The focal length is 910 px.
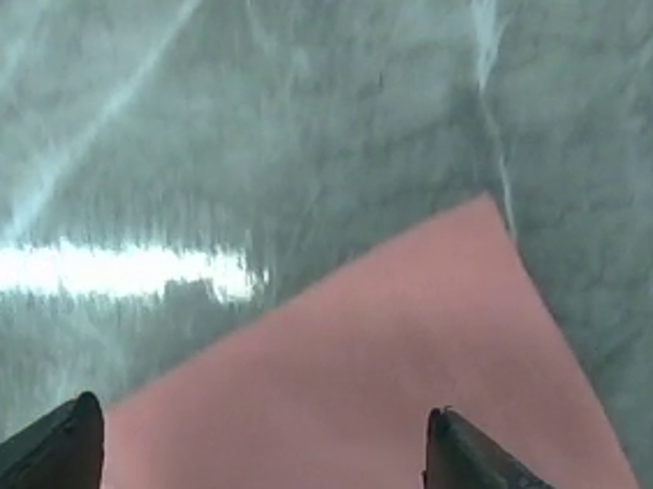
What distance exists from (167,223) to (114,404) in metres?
0.042

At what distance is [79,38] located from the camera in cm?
20.0

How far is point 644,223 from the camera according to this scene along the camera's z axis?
0.665ft

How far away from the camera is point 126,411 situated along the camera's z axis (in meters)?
0.200

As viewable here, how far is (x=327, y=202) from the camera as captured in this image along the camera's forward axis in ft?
0.660

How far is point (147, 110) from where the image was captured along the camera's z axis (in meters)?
0.200

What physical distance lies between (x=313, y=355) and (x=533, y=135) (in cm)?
6.8

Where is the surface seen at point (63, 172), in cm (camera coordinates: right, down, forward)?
(-5.8, -1.6, 20.0)

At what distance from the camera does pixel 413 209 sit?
0.202m

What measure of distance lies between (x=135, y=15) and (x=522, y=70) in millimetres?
85

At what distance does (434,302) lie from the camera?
0.201 metres

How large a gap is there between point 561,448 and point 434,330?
0.039m

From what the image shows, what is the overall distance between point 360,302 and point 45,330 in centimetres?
7.0

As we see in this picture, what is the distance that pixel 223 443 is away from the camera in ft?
0.654

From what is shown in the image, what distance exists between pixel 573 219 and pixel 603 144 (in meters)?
0.017

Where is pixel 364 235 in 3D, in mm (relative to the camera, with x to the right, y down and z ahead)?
(8, -2, 201)

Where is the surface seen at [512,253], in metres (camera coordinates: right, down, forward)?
(0.041, 0.002, 0.201)

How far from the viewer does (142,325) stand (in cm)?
20.0
